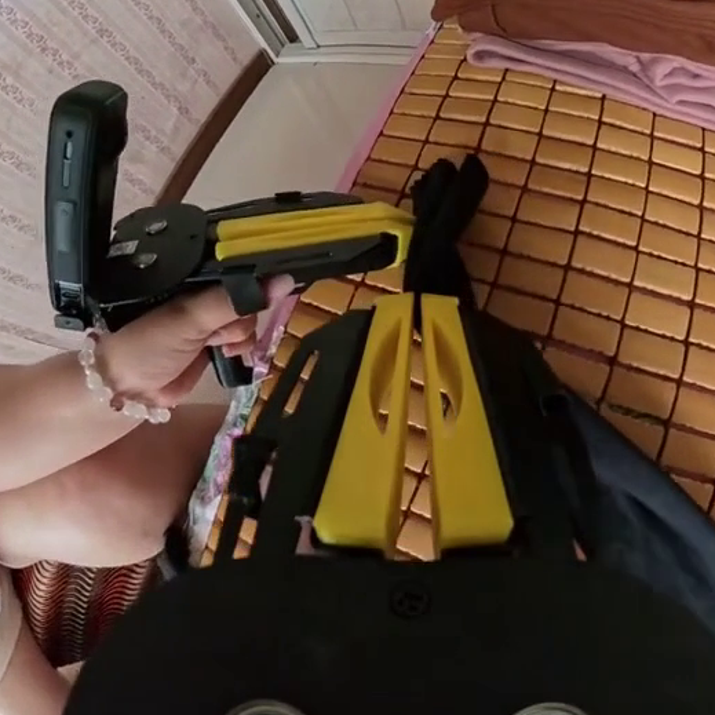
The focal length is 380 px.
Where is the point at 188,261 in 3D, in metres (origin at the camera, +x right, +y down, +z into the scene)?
(-0.074, -0.039, 0.155)

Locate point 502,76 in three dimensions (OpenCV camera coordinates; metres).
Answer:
(0.106, -0.212, 0.227)

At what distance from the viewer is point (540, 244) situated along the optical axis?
0.672 feet

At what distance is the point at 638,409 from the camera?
17.1 cm

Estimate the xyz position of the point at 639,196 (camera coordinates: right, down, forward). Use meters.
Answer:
(0.174, -0.095, 0.181)

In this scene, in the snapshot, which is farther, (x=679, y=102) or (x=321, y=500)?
(x=679, y=102)

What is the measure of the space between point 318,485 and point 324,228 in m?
0.126

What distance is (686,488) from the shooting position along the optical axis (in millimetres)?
153

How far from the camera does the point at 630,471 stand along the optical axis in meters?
0.163

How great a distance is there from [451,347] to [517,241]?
15.3 centimetres

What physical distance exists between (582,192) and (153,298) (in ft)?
0.797

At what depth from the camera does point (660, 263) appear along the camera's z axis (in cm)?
17.3

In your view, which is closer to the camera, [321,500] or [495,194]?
[321,500]

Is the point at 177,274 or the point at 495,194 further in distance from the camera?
the point at 495,194

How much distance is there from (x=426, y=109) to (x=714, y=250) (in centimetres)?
22.6

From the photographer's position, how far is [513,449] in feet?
0.232

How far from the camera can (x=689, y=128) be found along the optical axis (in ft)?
0.548

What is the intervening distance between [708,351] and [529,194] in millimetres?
146

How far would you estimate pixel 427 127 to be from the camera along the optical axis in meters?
0.244

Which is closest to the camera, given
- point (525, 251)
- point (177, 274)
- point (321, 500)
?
point (321, 500)

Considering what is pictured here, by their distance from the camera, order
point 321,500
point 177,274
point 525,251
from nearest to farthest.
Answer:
point 321,500, point 177,274, point 525,251

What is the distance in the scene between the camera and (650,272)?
17.6 cm

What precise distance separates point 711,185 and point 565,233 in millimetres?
113
